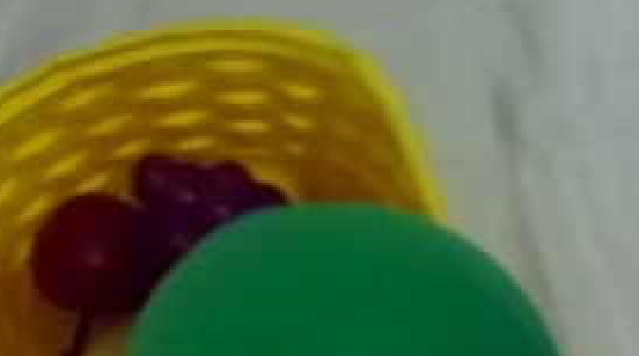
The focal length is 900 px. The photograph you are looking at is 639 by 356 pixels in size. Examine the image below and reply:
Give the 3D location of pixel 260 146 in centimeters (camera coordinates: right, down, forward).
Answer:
(-2.2, -1.2, 33.1)

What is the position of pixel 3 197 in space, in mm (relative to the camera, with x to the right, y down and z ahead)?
(-116, 7, 314)

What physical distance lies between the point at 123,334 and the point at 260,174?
84mm

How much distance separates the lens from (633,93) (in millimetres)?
375

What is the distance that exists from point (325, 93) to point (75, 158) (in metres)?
0.101

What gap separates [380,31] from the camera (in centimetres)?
39.0

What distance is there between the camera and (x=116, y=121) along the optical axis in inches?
12.42

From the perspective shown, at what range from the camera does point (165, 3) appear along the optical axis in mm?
405

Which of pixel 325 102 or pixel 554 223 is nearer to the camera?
pixel 325 102

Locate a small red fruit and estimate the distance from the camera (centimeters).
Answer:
[89, 248], 33.5 centimeters

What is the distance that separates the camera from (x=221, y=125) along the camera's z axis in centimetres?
32.5

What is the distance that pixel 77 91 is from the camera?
298 millimetres

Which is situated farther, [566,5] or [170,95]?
[566,5]

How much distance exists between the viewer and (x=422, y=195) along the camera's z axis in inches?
10.56

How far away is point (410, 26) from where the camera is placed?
390mm

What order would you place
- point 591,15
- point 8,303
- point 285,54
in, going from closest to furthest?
point 285,54 → point 8,303 → point 591,15

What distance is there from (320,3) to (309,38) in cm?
12.3

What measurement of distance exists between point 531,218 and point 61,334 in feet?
0.659
